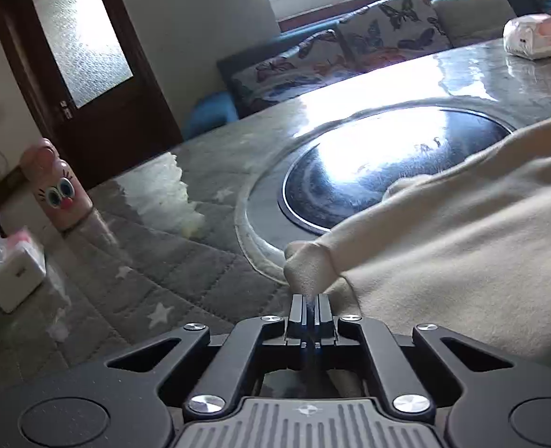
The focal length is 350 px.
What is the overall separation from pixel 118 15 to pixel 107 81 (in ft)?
1.68

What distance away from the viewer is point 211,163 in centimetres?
47.5

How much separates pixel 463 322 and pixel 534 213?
0.266 ft

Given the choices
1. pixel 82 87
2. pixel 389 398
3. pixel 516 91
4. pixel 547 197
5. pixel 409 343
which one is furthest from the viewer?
pixel 82 87

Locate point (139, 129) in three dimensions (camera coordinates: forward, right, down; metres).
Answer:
(2.120, -0.895, -0.609)

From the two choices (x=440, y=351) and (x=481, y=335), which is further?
(x=481, y=335)

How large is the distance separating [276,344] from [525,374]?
0.230ft

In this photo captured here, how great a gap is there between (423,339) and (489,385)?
27 mm

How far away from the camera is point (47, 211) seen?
19.32 inches

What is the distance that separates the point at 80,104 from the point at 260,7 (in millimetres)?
1400

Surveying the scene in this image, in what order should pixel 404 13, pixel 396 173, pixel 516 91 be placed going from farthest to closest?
pixel 404 13 → pixel 516 91 → pixel 396 173

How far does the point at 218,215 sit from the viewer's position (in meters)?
0.34

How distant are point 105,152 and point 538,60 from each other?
2.40 metres

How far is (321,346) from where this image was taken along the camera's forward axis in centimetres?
10.2

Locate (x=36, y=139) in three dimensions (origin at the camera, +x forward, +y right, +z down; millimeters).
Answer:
(1889, -1603, -545)

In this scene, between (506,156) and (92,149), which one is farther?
(92,149)

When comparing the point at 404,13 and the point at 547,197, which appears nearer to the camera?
the point at 547,197

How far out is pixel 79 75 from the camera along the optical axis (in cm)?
202.7

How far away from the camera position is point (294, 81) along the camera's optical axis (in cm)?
167.8

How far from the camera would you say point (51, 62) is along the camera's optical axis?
6.173 ft

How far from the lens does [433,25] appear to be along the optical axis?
1.63m

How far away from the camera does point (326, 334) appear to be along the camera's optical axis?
0.11 meters

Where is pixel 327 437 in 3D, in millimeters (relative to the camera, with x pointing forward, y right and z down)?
(51, 8, 36)
